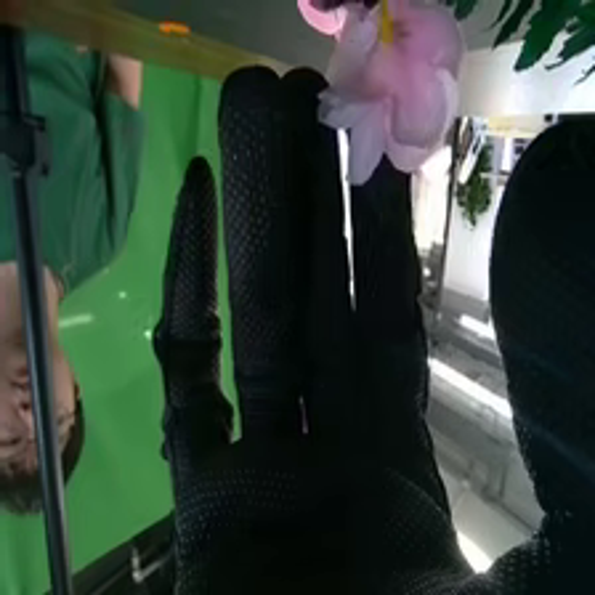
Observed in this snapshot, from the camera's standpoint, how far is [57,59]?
1.797 ft

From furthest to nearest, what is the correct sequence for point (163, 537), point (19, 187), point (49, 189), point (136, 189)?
point (163, 537) > point (136, 189) > point (49, 189) > point (19, 187)

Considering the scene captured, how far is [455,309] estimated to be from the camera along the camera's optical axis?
3487mm

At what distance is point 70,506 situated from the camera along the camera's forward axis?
1.106 meters

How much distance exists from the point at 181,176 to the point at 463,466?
120.92 inches

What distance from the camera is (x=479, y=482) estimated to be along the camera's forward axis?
2913 millimetres

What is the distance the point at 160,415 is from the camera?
128.0cm

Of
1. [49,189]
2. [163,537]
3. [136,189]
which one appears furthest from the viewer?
[163,537]

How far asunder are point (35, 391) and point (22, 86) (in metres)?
0.166

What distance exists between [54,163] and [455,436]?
3441mm

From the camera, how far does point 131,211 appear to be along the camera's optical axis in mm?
713

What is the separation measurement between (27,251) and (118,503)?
45.94 inches

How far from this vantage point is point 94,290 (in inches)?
41.50

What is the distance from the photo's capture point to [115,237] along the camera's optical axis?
68.7 cm

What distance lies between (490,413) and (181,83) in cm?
314.4

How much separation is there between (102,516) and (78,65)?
3.365 feet

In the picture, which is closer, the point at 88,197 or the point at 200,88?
the point at 88,197

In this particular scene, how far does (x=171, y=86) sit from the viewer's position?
1091 millimetres

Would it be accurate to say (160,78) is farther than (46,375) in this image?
Yes

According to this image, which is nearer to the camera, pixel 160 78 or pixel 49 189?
pixel 49 189

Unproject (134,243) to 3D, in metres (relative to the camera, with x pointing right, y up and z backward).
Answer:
(-0.617, 0.109, -1.108)

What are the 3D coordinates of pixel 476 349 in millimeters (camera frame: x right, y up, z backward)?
(1941, -334, -3283)

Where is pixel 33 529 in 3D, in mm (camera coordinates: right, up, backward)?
(-936, -462, -1044)
